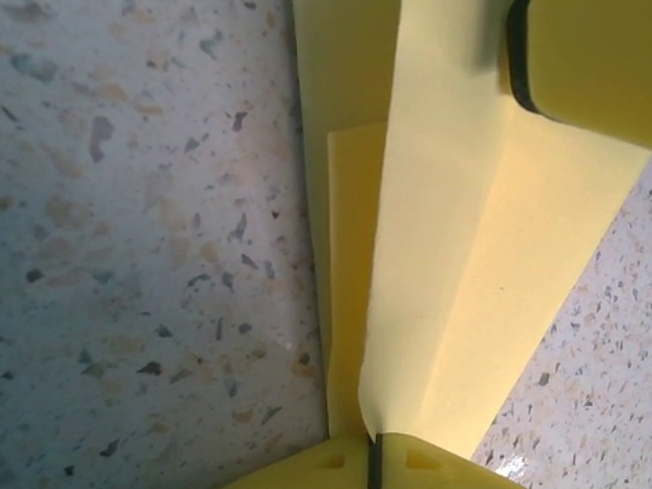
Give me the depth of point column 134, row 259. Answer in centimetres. ~6.8 centimeters
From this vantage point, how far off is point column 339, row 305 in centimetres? ~8.1 centimeters
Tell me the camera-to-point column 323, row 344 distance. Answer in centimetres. ~8.4 centimeters
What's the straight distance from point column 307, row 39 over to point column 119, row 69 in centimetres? ~2.4 centimeters
